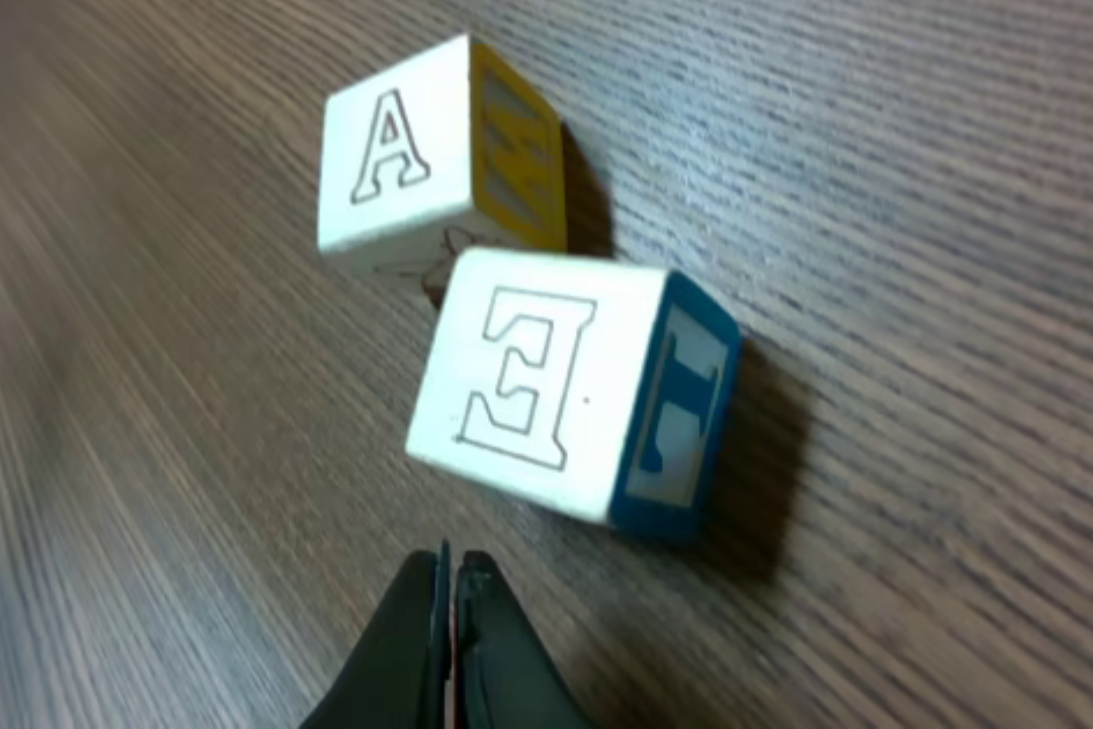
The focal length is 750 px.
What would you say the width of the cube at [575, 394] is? 4cm.
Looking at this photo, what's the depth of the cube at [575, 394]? 9cm.
